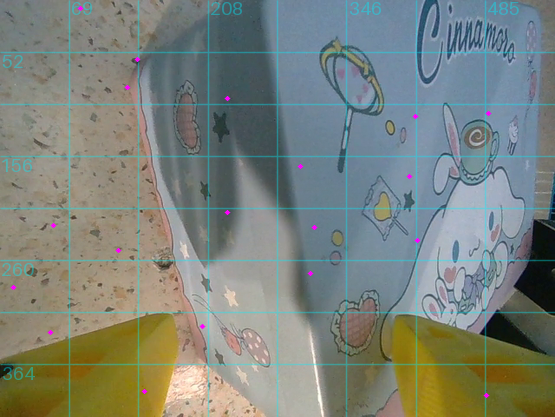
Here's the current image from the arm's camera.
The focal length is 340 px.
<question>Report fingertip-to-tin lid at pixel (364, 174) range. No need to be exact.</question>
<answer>5 cm.</answer>
